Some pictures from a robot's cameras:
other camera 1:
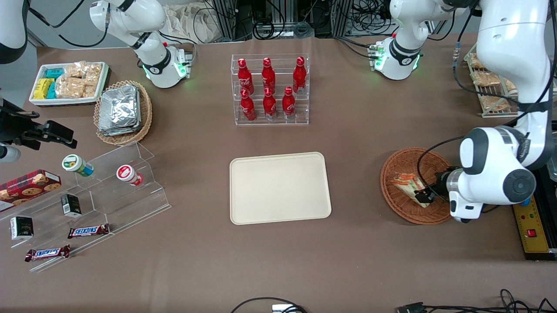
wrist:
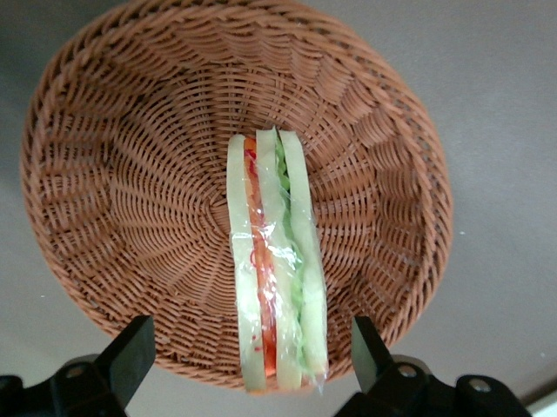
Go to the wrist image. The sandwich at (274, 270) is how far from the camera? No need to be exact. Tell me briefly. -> Approximately 18 cm.
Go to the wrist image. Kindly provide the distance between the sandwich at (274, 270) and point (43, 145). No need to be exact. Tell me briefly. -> ~18 cm
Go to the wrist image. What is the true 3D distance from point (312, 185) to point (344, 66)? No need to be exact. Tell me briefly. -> Roughly 9 cm.
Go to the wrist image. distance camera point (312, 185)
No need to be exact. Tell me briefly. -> It's about 24 cm away.
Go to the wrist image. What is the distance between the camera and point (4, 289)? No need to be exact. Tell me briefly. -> 34 cm, roughly.
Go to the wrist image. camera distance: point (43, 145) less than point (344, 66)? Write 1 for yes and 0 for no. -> 0
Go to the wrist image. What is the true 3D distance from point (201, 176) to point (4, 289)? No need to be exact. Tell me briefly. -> It's about 26 cm.
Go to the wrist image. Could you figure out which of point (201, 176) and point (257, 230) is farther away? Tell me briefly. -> Point (201, 176), I'd say.
